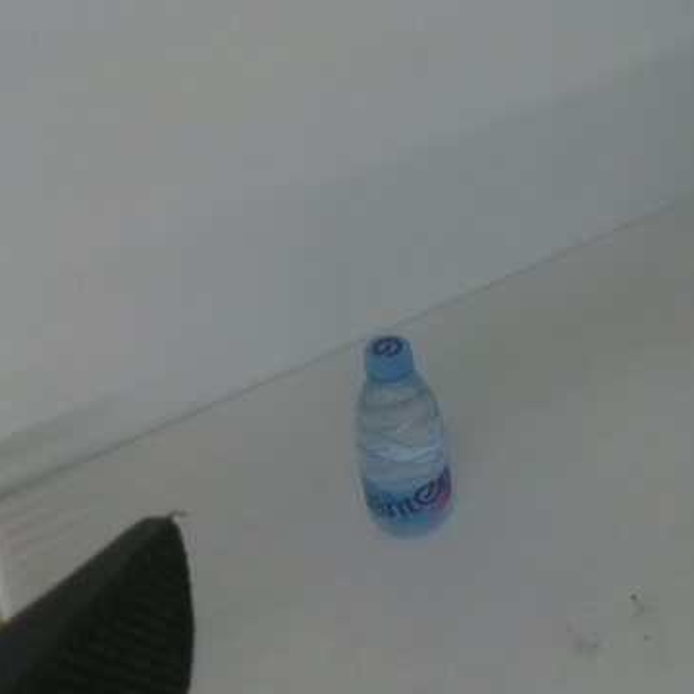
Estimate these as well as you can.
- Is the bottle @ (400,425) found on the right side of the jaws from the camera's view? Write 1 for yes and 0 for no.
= 0
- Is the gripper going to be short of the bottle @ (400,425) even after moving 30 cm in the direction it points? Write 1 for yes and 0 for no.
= 1
